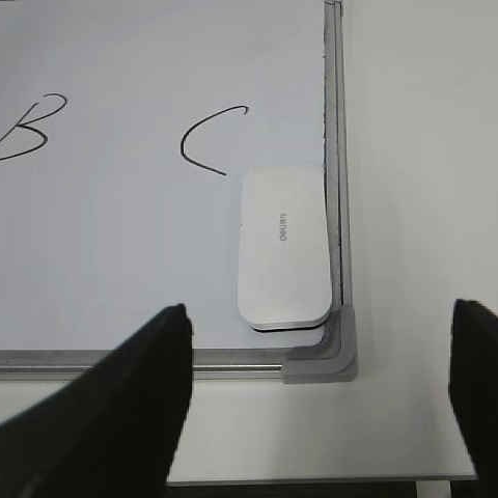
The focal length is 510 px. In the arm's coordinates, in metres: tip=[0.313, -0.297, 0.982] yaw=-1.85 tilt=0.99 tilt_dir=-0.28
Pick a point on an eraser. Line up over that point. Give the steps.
Eraser: pixel (286, 250)
Spot straight below the gripper: (315, 466)
Offset right in the image ≈ -0.020 m
Offset up in the image ≈ 0.143 m
Image right, in the arm's axes = (cos(yaw), sin(yaw)) = (cos(-1.85), sin(-1.85)) = (-0.276, -0.961)
Image up, in the arm's axes = (-sin(yaw), cos(yaw)) = (0.961, -0.276)
Move = offset right × image right + offset up × image up = -0.020 × (-0.276, -0.961) + 0.143 × (0.961, -0.276) = (0.143, -0.020) m
New position = tip + move = (0.313, -0.297) + (0.143, -0.020) = (0.456, -0.317) m
Length of the move = √(0.143² + (-0.020)²) = 0.144 m
Lined up before the move (within 0.02 m)? 0.144 ≥ 0.02, so no
